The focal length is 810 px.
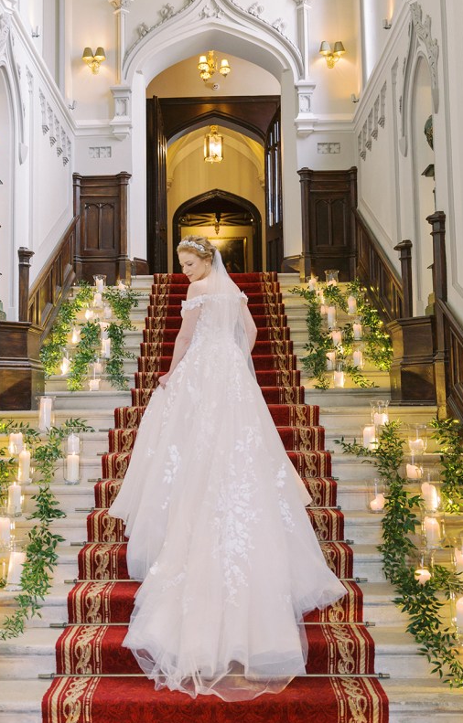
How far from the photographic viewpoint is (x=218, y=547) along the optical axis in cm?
321

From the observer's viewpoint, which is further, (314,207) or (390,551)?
(314,207)

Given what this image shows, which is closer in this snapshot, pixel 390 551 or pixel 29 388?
pixel 390 551

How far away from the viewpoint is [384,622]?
3785mm

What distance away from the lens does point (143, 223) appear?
10840 mm

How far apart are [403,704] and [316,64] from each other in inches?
357

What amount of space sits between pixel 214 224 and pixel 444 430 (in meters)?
14.0

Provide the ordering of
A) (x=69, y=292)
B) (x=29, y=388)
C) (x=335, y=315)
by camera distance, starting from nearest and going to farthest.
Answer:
(x=29, y=388) → (x=335, y=315) → (x=69, y=292)

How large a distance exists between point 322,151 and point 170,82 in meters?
4.94

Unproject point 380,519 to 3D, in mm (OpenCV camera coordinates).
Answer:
(813, 864, 4457)

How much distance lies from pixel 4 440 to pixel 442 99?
401cm

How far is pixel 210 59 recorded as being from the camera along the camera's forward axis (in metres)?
12.1

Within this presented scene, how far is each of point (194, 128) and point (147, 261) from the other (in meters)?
4.77

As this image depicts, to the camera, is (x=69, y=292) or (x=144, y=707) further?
(x=69, y=292)

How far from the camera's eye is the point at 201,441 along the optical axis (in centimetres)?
351

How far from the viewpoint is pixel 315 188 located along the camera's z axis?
10.5m

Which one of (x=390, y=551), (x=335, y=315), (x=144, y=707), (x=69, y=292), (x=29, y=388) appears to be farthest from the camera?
(x=69, y=292)

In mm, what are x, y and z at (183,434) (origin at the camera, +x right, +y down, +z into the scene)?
(-216, 328, 3633)

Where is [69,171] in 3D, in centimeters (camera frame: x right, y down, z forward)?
(-209, -245, 1026)

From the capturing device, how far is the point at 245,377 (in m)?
3.66

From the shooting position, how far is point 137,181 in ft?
35.3

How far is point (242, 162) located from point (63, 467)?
13970mm

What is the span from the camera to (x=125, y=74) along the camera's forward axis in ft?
34.6
